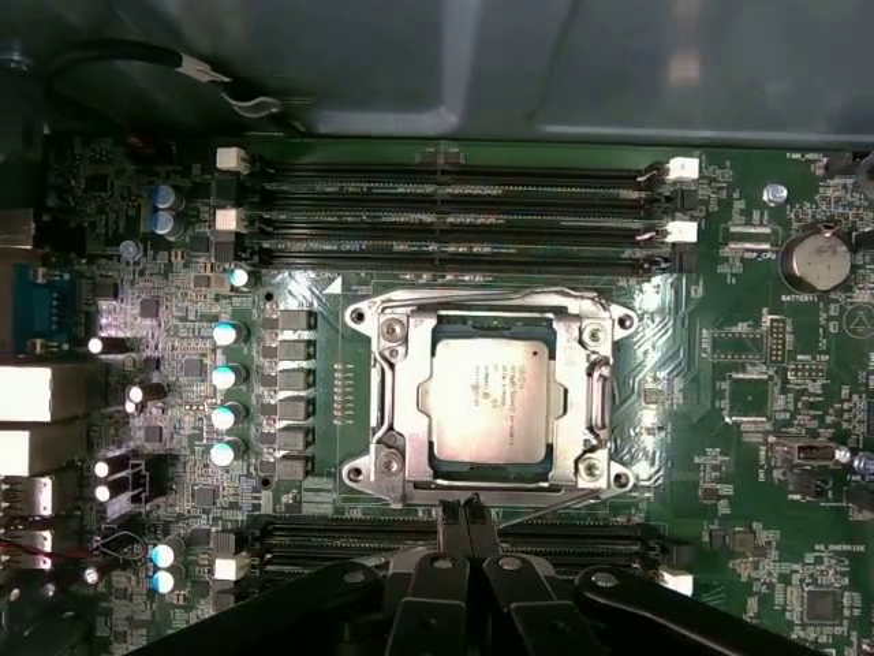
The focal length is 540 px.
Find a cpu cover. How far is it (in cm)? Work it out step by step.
Position in the image: (490, 313)
Endpoints: (369, 397), (610, 402)
Span in pixels = sqrt((610 - 369)^2 + (402 - 397)^2) = 241 px
Physical span: about 8.3 cm
Distance from the camera = focal length * physical span / span in pixels = 540 * 8.3 / 241 = 18.6 cm
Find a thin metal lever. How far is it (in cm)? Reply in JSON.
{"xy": [555, 506], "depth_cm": 19.1}
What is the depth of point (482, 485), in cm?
18.6
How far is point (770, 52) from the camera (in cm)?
13.2
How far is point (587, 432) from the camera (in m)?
0.19
